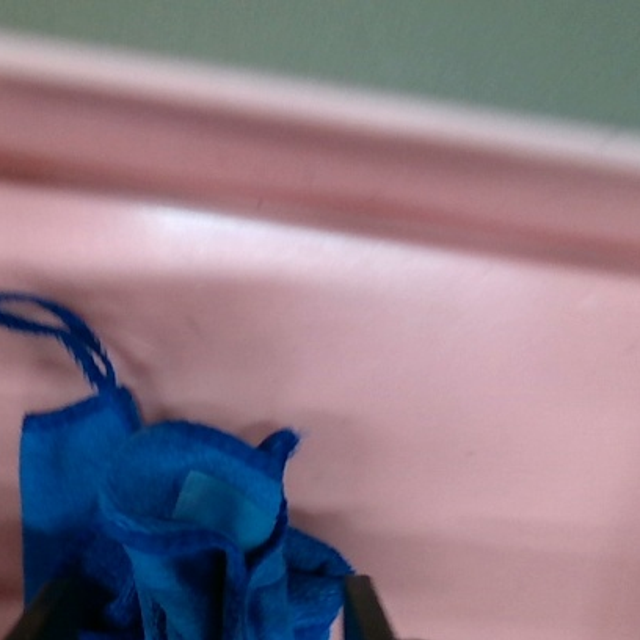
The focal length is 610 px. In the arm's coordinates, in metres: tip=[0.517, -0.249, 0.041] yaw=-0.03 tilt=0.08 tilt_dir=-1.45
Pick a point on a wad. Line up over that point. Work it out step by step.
Wad: at (182, 518)
Going straight down, the gripper lands at: (208, 599)
Gap right in the picture: about -0.007 m
Gap up in the picture: about 0.024 m
Picture right, in the arm's axes = (cos(yaw), sin(yaw)) = (cos(-0.03), sin(-0.03)) = (1.000, -0.030)
Picture up, in the arm's axes = (-sin(yaw), cos(yaw)) = (0.030, 1.000)
Move = gap right * picture right + gap up * picture up = -0.007 * (1.000, -0.030) + 0.024 * (0.030, 1.000) = (-0.006, 0.024) m
Target = tip + move = (0.517, -0.249) + (-0.006, 0.024) = (0.511, -0.225) m
Length of the move = sqrt((-0.006)^2 + 0.024^2) = 0.025 m
Lined up before moving (within 0.02 m)? 0.025 >= 0.02, so no
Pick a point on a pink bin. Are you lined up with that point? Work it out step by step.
Pink bin: at (449, 408)
Going straight down, the gripper lands at: (208, 599)
Gap right in the picture: about 0.080 m
Gap up in the picture: about 0.039 m
Picture right, in the arm's axes = (cos(yaw), sin(yaw)) = (cos(-0.03), sin(-0.03)) = (1.000, -0.030)
Picture up, in the arm's axes = (-sin(yaw), cos(yaw)) = (0.030, 1.000)
Move = gap right * picture right + gap up * picture up = 0.080 * (1.000, -0.030) + 0.039 * (0.030, 1.000) = (0.081, 0.037) m
Target = tip + move = (0.517, -0.249) + (0.081, 0.037) = (0.598, -0.212) m
Length of the move = sqrt(0.081^2 + 0.037^2) = 0.089 m
Lined up (within 0.02 m)? 0.089 >= 0.02, so no
